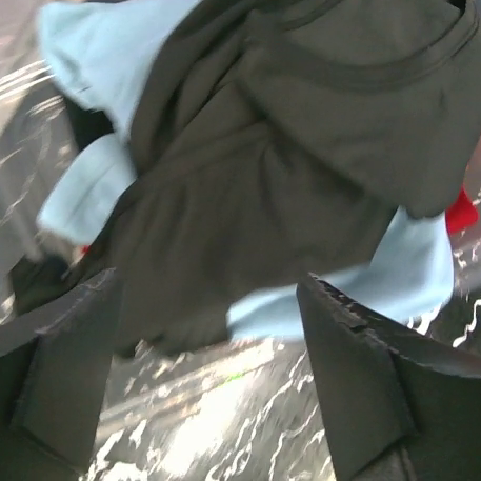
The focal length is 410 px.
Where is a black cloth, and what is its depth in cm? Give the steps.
Pixel: (314, 104)
Edge pixels: (145, 88), (387, 226)
Apparent size = √((387 − 145)² + (226 − 88)²) = 279 px
Physical size ≈ 15.5 cm
Distance = focal length × physical size ÷ apparent size = 410 × 15.5 ÷ 279 = 22.8 cm
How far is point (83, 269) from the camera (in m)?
0.30
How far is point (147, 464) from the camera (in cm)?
35.1
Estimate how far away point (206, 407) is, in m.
0.35
